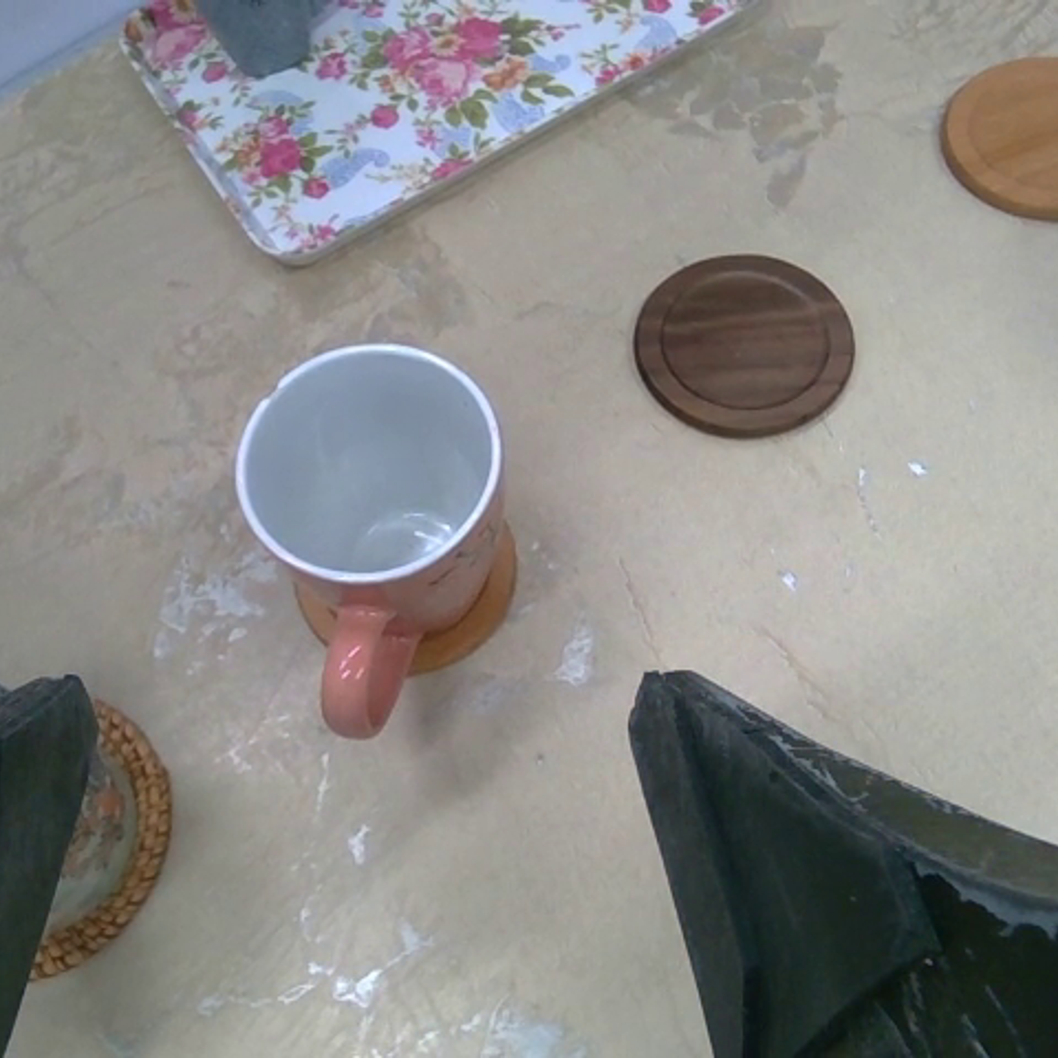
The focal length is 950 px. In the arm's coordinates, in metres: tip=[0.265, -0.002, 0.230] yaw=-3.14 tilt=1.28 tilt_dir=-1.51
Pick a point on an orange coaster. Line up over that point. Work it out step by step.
Orange coaster: at (450, 644)
Where the gripper would land: (494, 861)
Gap right in the image ≈ -0.014 m
Gap up in the image ≈ 0.079 m
Image right, in the arm's axes = (cos(yaw), sin(yaw)) = (cos(-3.14), sin(-3.14)) = (-1.000, -0.002)
Image up, in the arm's axes = (-sin(yaw), cos(yaw)) = (0.002, -1.000)
Move = gap right × image right + gap up × image up = -0.014 × (-1.000, -0.002) + 0.079 × (0.002, -1.000) = (0.014, -0.079) m
New position = tip + move = (0.265, -0.002) + (0.014, -0.079) = (0.279, -0.081) m
Length of the move = √(0.014² + (-0.079)²) = 0.080 m
Lined up already (within 0.02 m)? 0.080 ≥ 0.02, so no
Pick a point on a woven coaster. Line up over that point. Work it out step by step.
Woven coaster: at (80, 937)
Where the gripper would land: (494, 861)
Gap right in the image ≈ -0.153 m
Gap up in the image ≈ -0.026 m
Image right, in the arm's axes = (cos(yaw), sin(yaw)) = (cos(-3.14), sin(-3.14)) = (-1.000, -0.002)
Image up, in the arm's axes = (-sin(yaw), cos(yaw)) = (0.002, -1.000)
Move = gap right × image right + gap up × image up = -0.153 × (-1.000, -0.002) + (-0.026) × (0.002, -1.000) = (0.153, 0.026) m
New position = tip + move = (0.265, -0.002) + (0.153, 0.026) = (0.418, 0.024) m
Length of the move = √(0.153² + 0.026²) = 0.155 m
Lined up already (within 0.02 m)? 0.155 ≥ 0.02, so no
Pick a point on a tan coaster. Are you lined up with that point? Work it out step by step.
Tan coaster: at (1052, 133)
Where the gripper would land: (494, 861)
Gap right in the image ≈ 0.261 m
Gap up in the image ≈ 0.304 m
Image right, in the arm's axes = (cos(yaw), sin(yaw)) = (cos(-3.14), sin(-3.14)) = (-1.000, -0.002)
Image up, in the arm's axes = (-sin(yaw), cos(yaw)) = (0.002, -1.000)
Move = gap right × image right + gap up × image up = 0.261 × (-1.000, -0.002) + 0.304 × (0.002, -1.000) = (-0.260, -0.305) m
New position = tip + move = (0.265, -0.002) + (-0.260, -0.305) = (0.005, -0.307) m
Length of the move = √((-0.260)² + (-0.305)²) = 0.401 m
Lined up (within 0.02 m)? 0.401 ≥ 0.02, so no
